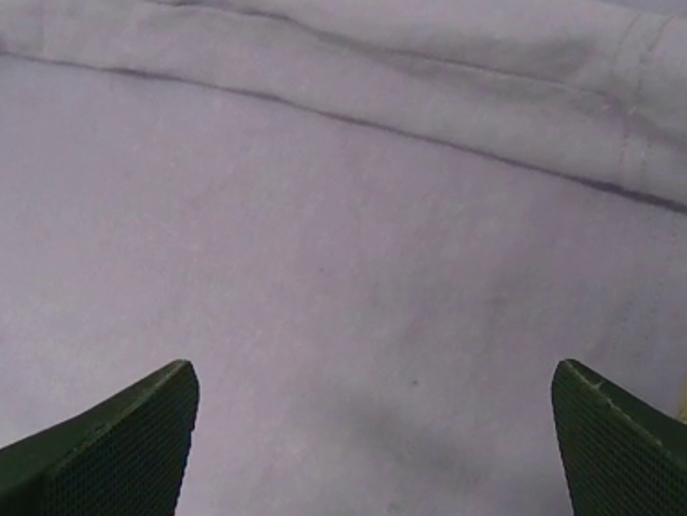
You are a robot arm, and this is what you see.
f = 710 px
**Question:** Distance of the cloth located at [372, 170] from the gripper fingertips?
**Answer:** 9.1 centimetres

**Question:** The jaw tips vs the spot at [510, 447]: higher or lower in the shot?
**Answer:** higher

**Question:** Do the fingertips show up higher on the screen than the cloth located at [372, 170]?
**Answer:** no

